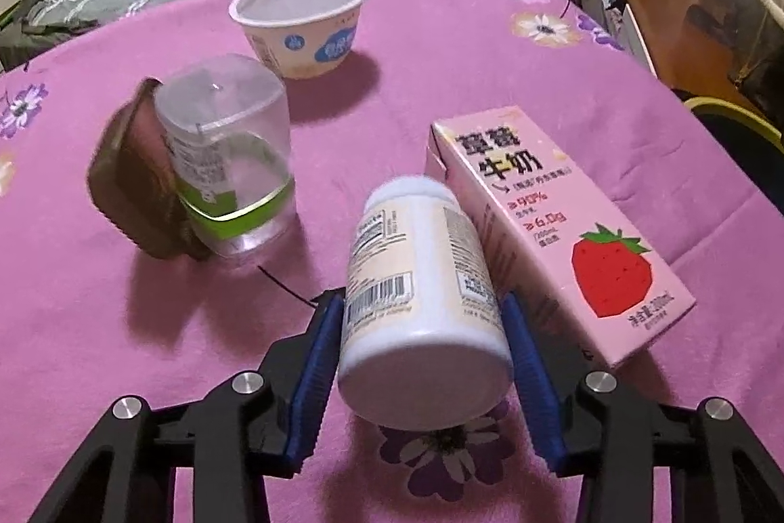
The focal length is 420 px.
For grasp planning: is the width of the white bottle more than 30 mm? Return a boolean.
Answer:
true
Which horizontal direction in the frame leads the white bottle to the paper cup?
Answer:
left
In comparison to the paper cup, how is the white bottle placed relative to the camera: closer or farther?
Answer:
closer
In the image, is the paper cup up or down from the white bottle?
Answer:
up
